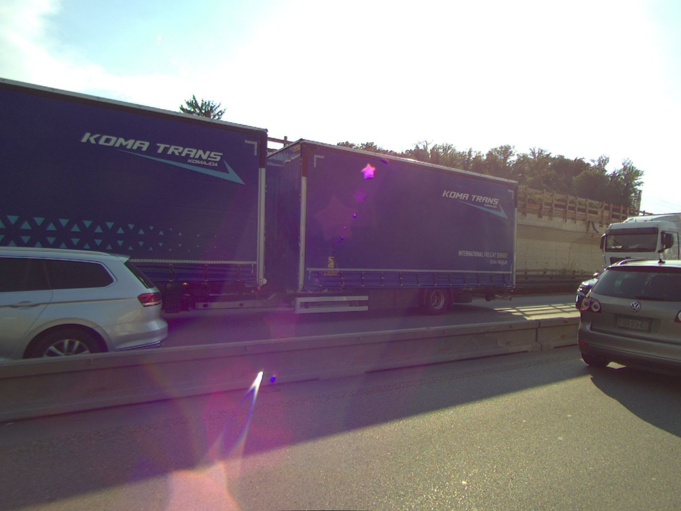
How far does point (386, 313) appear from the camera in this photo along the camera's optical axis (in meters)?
10.9

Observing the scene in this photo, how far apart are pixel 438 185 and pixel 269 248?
5.27 m

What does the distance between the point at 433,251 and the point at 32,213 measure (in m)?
9.03

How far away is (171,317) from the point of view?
4898mm

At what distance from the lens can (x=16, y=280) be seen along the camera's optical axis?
4123 millimetres

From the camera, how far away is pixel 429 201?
1144 centimetres

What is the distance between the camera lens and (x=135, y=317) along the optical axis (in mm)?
4657

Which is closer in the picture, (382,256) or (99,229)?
(99,229)

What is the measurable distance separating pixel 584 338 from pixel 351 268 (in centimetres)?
569

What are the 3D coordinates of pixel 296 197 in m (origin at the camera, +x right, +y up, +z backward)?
(-1.01, 1.27, -9.60)

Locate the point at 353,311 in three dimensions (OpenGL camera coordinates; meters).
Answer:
(0.33, -1.35, -10.57)

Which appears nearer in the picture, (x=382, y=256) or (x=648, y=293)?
(x=648, y=293)

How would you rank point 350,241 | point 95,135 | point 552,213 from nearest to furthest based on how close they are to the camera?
point 95,135 < point 350,241 < point 552,213

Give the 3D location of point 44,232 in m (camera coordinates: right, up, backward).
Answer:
(-4.84, 0.36, -6.70)

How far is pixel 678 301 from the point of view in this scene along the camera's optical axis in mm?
4633

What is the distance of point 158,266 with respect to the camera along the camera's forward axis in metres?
5.02

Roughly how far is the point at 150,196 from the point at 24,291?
12.2 feet

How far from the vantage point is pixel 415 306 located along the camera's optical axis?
1247 centimetres

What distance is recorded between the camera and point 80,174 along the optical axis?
22.8ft

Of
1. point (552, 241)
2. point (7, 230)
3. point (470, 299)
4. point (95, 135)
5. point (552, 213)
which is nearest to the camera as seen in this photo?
point (7, 230)

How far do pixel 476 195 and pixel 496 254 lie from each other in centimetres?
196

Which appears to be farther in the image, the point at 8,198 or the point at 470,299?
the point at 470,299

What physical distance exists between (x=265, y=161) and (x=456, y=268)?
6300 millimetres
